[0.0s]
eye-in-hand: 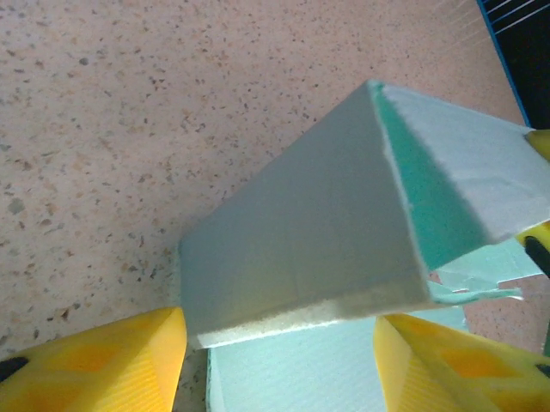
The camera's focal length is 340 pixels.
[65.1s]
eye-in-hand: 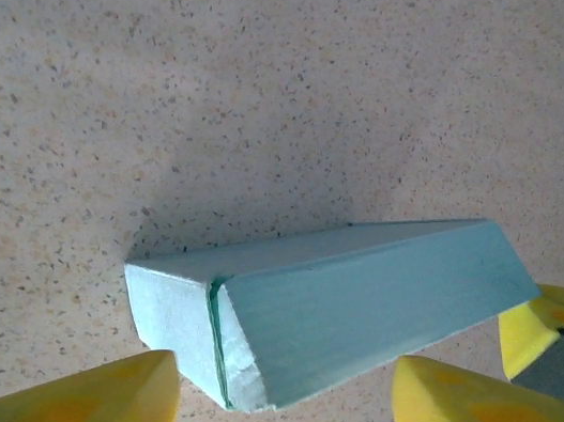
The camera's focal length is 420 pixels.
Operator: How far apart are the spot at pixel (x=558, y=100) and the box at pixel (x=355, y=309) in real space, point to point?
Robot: Roughly 0.443 m in a straight line.
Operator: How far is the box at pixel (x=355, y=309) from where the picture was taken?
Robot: Roughly 0.135 m.
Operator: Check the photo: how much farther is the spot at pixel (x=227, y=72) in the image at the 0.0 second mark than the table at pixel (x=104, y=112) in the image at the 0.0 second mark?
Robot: The spot at pixel (x=227, y=72) in the image at the 0.0 second mark is farther by 0.043 m.
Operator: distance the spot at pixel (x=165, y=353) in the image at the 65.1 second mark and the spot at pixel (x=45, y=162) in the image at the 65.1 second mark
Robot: approx 0.135 m
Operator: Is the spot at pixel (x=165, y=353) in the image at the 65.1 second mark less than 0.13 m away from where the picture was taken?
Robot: Yes
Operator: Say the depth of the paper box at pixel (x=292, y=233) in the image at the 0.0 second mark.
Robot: Looks like 0.082 m.
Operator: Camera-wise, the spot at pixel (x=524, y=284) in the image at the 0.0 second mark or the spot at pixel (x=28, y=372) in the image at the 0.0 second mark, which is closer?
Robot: It's the spot at pixel (x=28, y=372) in the image at the 0.0 second mark.
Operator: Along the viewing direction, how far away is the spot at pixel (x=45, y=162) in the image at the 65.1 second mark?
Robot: About 0.182 m.
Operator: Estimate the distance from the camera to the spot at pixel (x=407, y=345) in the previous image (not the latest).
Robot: 0.071 m from the camera.
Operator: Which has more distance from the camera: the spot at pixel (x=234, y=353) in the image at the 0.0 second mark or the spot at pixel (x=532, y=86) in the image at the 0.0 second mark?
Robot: The spot at pixel (x=532, y=86) in the image at the 0.0 second mark is the more distant one.
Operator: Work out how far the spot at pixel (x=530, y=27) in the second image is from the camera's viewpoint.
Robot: Roughly 0.406 m from the viewpoint.
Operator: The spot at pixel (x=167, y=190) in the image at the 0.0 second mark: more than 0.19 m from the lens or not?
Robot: No
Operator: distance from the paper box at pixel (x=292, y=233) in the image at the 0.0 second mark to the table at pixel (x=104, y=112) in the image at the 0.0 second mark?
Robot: 0.099 m or so.
